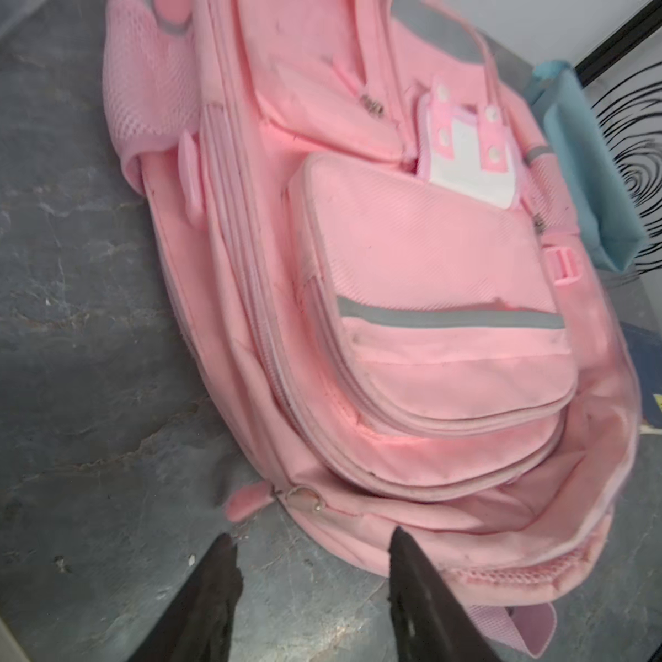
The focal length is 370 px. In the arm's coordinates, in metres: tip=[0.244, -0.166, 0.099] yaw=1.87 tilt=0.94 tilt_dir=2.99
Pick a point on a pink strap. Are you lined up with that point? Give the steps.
Pink strap: at (516, 633)
Spot straight below the gripper: (205, 520)
Gap right in the picture ≈ 0.181 m
Gap up in the picture ≈ -0.064 m
Picture right, in the arm's axes = (cos(yaw), sin(yaw)) = (cos(1.87), sin(1.87)) = (-0.295, 0.956)
Picture up, in the arm's axes = (-sin(yaw), cos(yaw)) = (-0.956, -0.295)
Move = gap right × picture right + gap up × picture up = 0.181 × (-0.295, 0.956) + (-0.064) × (-0.956, -0.295) = (0.008, 0.192) m
Target = tip + move = (0.244, -0.166) + (0.008, 0.192) = (0.252, 0.026) m
Distance to move = √(0.008² + 0.192²) = 0.192 m
Lined up (within 0.02 m)? 0.192 ≥ 0.02, so no
